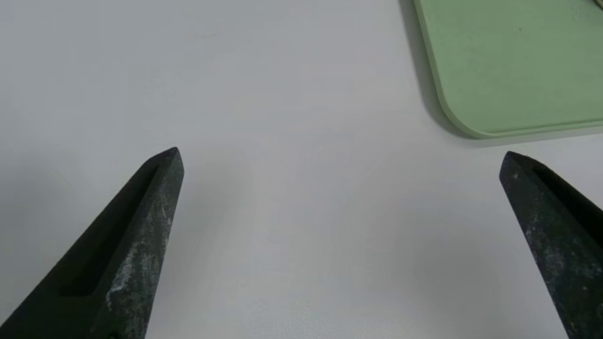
**How far is the spot at (576, 156) from where the picture was taken? A rough figure will do.**
~12 inches

**Of the spot at (225, 35) and the spot at (5, 209), which one is farther from the camera?**
The spot at (225, 35)

**Give the 3D distance separating the spot at (225, 35) and the spot at (167, 81). A rough figure will do.**
~2 inches

**Length of the straight line joining the spot at (305, 99) and the spot at (325, 213)? A rough figure will do.**
~3 inches

**How much distance separates the camera from the spot at (167, 81)? A rough figure will do.**
~11 inches

**Checking: how far is the spot at (396, 209) from my camera right now? A rough figure will do.**
~11 inches

**So how far is the spot at (5, 209) from the spot at (576, 156)? A rough figure will do.**
~15 inches

